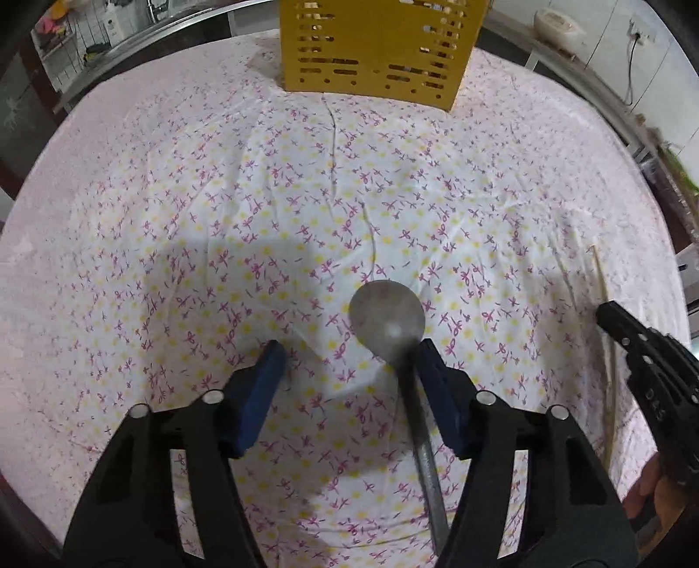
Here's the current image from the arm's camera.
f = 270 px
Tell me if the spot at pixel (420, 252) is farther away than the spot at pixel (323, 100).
no
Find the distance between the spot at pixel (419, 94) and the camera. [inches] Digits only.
7.4
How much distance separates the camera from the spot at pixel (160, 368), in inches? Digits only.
4.2
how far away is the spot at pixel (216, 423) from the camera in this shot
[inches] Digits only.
2.4
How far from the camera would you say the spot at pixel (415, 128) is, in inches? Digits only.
7.0
